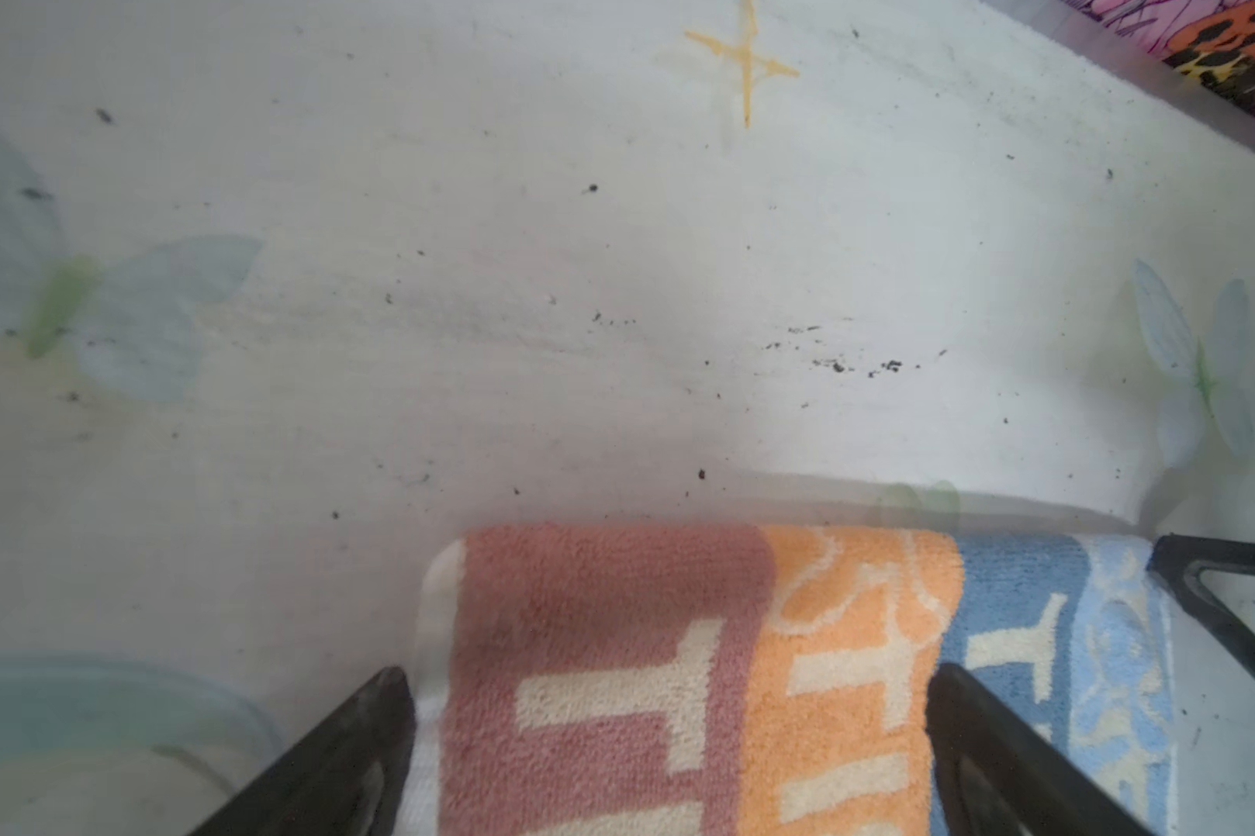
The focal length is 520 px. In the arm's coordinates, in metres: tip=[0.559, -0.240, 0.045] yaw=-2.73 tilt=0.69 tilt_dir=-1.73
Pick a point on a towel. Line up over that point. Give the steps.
Towel: at (668, 685)
Where the gripper would land: (634, 667)
Offset right in the image ≈ 0.009 m
Offset up in the image ≈ -0.005 m
Image right, in the arm's axes = (cos(yaw), sin(yaw)) = (cos(-2.73), sin(-2.73)) = (-0.916, -0.400)
Image up, in the arm's axes = (-sin(yaw), cos(yaw)) = (0.400, -0.916)
Move = offset right · image right + offset up · image up = 0.009 · (-0.916, -0.400) + (-0.005) · (0.400, -0.916) = (-0.010, 0.001) m
Goal = tip + move = (0.559, -0.240) + (-0.010, 0.001) = (0.549, -0.239) m
Distance to move = √((-0.010)² + 0.001²) = 0.010 m
Already lined up (within 0.02 m)? 0.010 < 0.02, so yes
